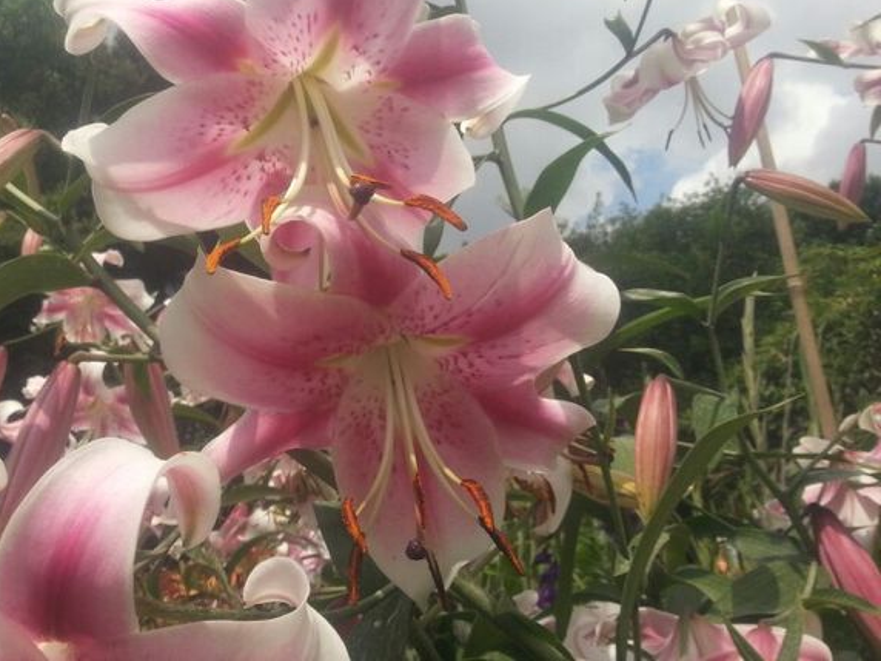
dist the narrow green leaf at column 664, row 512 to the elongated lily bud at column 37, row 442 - 0.274 metres
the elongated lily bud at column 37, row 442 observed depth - 0.699 metres
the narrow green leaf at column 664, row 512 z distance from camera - 0.611 metres
